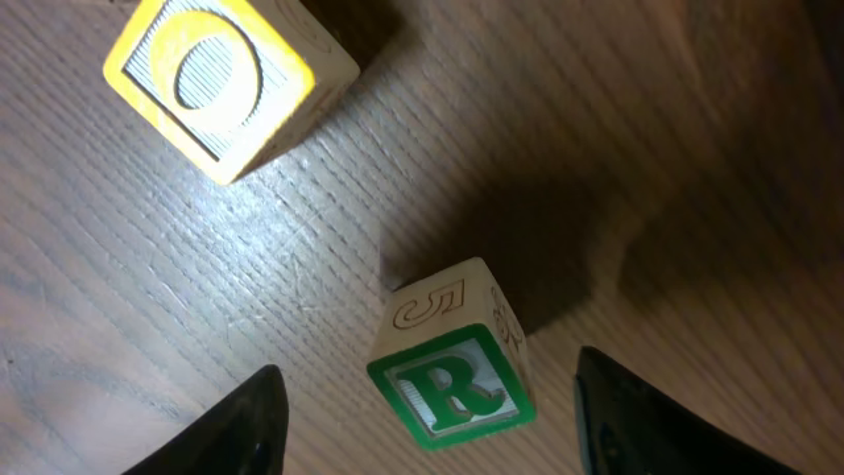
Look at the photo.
Aiming the tool tip at the block at pixel (446, 368) without moving forward requires 6 millimetres to the right and 7 millimetres up.
The block at pixel (446, 368) has a depth from the camera of 92 millimetres.
